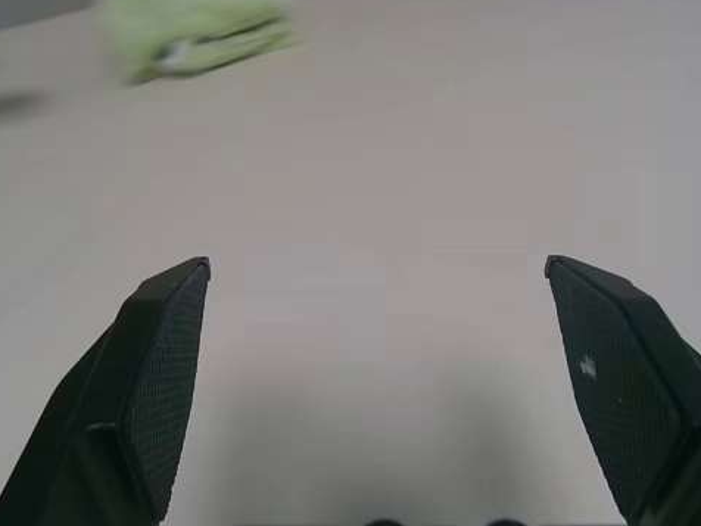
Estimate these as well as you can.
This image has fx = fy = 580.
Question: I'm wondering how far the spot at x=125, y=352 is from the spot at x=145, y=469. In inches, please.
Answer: 0.7 inches

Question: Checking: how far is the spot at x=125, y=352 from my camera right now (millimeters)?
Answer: 90 millimeters

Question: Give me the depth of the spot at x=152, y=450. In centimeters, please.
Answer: 8.9 centimeters

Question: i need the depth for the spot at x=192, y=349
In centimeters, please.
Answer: 11.3 centimeters

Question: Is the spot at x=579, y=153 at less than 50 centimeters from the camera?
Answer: yes

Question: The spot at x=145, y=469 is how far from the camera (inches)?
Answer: 3.3 inches

